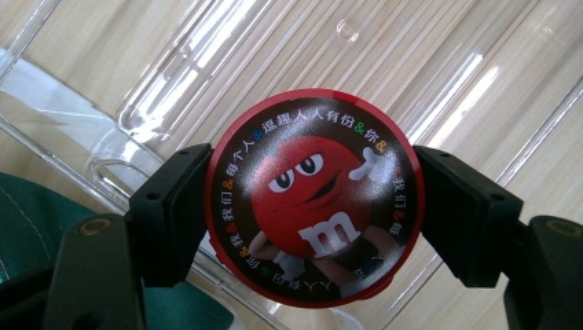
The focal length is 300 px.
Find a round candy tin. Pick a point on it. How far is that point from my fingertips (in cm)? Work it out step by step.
Where the fingertips would meet: at (318, 170), depth ≈ 11.2 cm
Round candy tin: at (314, 204), depth ≈ 8.8 cm
Ahead = object depth − fingertip depth = 8.8 − 11.2 = -2.4 cm
Right of the fingertips ≈ -0.3 cm
Down from the fingertips ≈ 1.0 cm
Distance = √(ahead² + right² + down²) = √((-2.4)² + (-0.3)² + 1.0²) = 2.6 cm
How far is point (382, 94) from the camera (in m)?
0.179
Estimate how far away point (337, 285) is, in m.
0.088
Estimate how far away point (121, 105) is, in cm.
17.6
